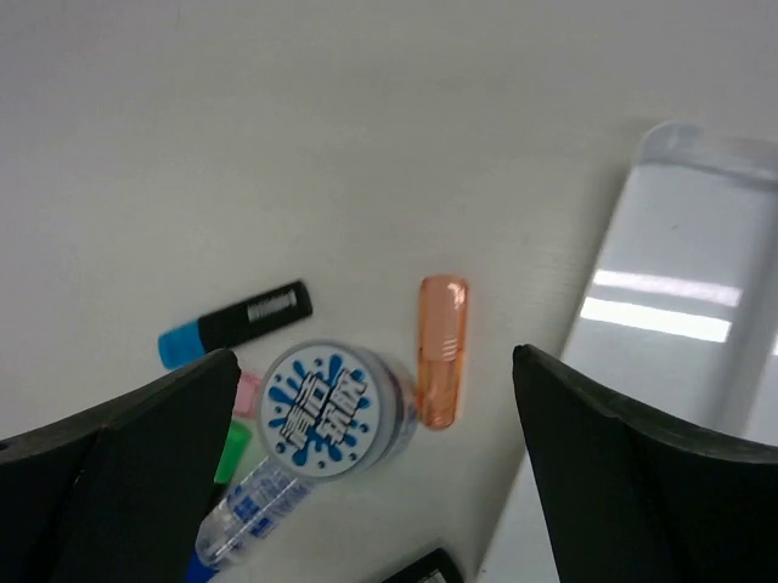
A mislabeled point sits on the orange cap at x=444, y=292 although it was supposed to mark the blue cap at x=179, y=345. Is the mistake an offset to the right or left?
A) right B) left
A)
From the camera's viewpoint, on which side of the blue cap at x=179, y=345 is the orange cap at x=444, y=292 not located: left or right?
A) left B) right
A)
